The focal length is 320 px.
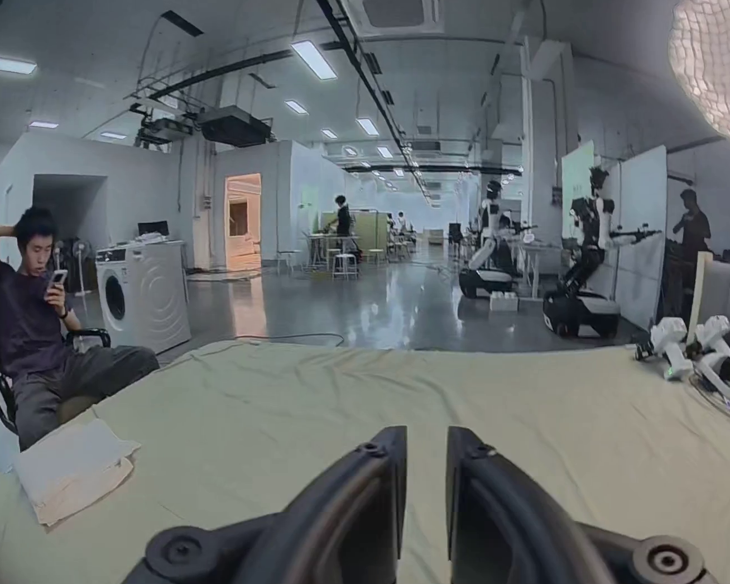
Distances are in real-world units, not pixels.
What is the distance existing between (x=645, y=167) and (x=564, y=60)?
4.42 metres

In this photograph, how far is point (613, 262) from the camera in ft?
9.28

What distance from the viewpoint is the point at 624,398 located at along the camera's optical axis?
580 millimetres

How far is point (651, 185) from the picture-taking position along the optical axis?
1.94 meters

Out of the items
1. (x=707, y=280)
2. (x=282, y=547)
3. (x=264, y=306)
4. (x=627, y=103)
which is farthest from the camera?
(x=627, y=103)

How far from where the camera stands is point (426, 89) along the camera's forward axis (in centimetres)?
640.5

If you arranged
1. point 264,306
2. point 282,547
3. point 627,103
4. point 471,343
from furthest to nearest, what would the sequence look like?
point 627,103 > point 264,306 > point 471,343 > point 282,547

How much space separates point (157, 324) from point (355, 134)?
6762mm

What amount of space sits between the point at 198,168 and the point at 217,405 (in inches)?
292.36

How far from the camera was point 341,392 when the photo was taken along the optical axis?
2.545 feet

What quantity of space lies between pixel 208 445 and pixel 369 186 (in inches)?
289.69

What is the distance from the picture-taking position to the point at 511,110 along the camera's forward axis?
5.77 metres

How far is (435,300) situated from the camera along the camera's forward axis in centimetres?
393.0

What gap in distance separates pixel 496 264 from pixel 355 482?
464.0 centimetres

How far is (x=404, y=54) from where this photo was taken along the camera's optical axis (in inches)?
217.17

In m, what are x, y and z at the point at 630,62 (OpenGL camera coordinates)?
(5.050, 4.883, -3.658)

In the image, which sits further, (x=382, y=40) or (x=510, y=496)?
(x=382, y=40)

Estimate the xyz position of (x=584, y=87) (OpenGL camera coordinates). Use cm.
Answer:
(447.3, 458.4, -476.5)

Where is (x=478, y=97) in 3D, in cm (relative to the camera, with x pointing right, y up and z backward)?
(251.6, 476.4, -637.3)

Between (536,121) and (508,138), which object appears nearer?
(536,121)

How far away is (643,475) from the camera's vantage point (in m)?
0.33

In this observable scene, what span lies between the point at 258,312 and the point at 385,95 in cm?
608.0

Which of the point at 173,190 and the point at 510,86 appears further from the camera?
the point at 173,190
